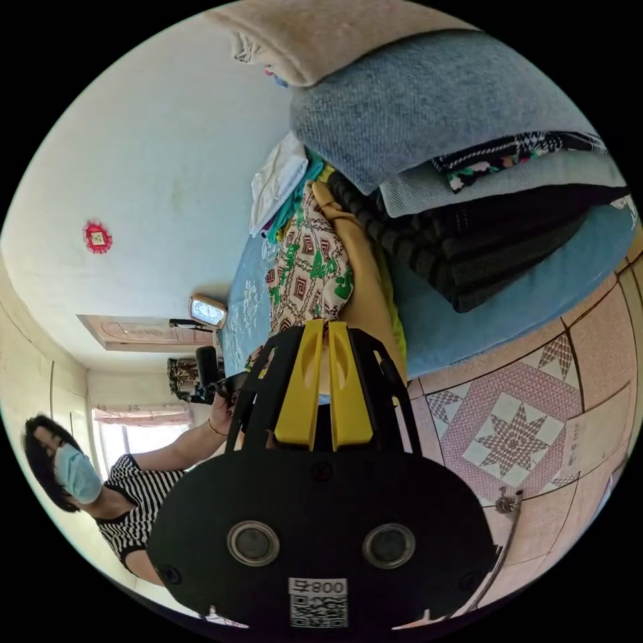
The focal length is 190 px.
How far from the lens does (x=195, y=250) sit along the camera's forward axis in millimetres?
928

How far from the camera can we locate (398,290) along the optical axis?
0.845ft

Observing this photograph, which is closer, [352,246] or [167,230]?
[352,246]

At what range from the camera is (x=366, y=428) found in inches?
2.47

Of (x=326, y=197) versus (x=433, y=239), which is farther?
(x=326, y=197)

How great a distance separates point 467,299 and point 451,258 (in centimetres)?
3.9

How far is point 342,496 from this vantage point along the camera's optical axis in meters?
0.038

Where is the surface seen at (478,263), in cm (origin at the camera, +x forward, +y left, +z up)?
(12.1, -13.2, 5.4)

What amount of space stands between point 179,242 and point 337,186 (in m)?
1.052

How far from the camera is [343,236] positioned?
24.3 cm

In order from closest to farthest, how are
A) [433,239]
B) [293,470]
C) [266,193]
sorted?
1. [293,470]
2. [433,239]
3. [266,193]

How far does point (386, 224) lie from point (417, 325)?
141 millimetres

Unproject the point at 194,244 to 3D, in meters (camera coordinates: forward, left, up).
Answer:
(0.888, 0.752, 0.486)

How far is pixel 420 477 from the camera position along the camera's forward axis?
41 mm

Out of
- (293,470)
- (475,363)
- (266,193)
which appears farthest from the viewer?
(475,363)

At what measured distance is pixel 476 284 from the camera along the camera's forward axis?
5.05 inches

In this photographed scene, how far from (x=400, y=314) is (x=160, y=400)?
4.031m

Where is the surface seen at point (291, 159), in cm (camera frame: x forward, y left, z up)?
(34.3, 7.6, 40.7)

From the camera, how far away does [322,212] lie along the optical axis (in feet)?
0.885

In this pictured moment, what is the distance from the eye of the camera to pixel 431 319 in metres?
0.226

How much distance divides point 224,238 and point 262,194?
66.5 cm

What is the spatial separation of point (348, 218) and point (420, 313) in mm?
173
